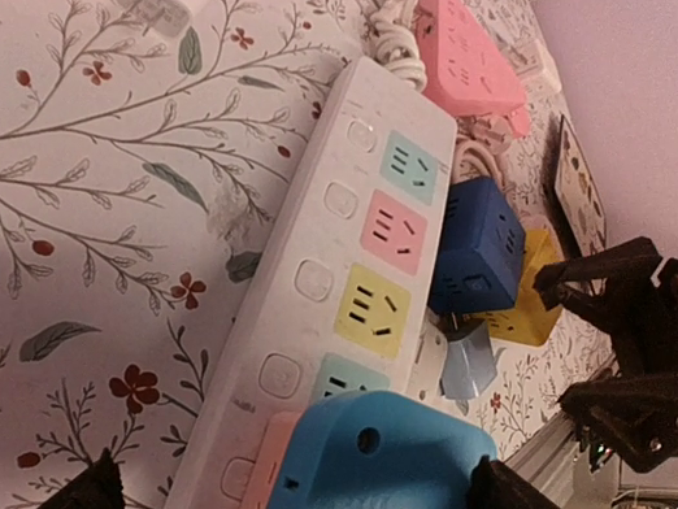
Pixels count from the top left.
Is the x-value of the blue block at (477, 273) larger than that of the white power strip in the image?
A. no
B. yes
B. yes
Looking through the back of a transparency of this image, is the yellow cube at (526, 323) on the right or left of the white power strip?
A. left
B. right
A. left
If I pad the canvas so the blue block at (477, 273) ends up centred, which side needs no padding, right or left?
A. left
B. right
A. left
